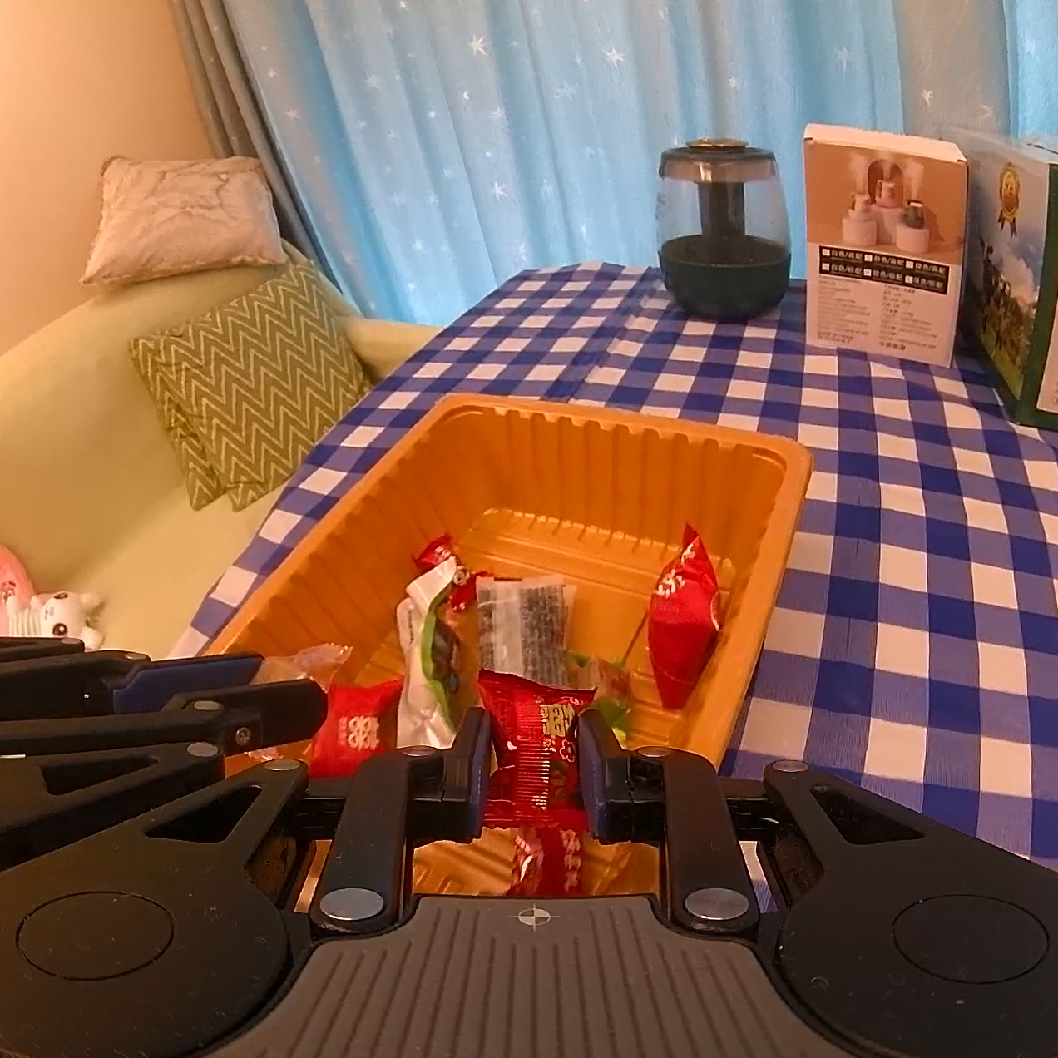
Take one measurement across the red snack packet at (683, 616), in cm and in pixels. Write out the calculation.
Physical size ≈ 2.9 cm
Endpoints: (647, 616), (719, 616)
Apparent size = 719 - 647 = 72 px
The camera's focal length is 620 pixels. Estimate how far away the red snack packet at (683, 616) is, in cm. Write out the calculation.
Distance from the camera = focal length · physical size / apparent size = 620 · 2.9 / 72 = 25.0 cm
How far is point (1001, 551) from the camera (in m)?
0.278
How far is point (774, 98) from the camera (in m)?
0.547
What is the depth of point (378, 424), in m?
0.480
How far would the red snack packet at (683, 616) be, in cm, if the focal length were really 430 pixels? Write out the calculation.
Distance from the camera = focal length · physical size / apparent size = 430 · 2.9 / 72 = 17.3 cm
